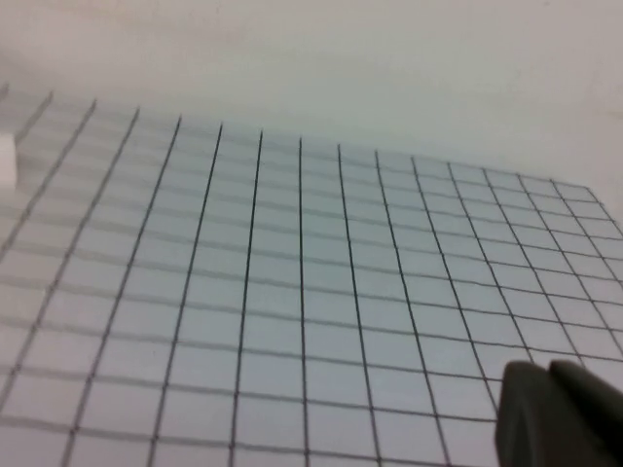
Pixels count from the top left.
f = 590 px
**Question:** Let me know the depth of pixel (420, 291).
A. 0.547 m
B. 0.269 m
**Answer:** A

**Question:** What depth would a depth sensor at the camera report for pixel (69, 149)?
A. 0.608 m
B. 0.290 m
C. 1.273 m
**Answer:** A

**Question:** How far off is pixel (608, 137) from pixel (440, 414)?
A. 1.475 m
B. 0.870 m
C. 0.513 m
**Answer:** C

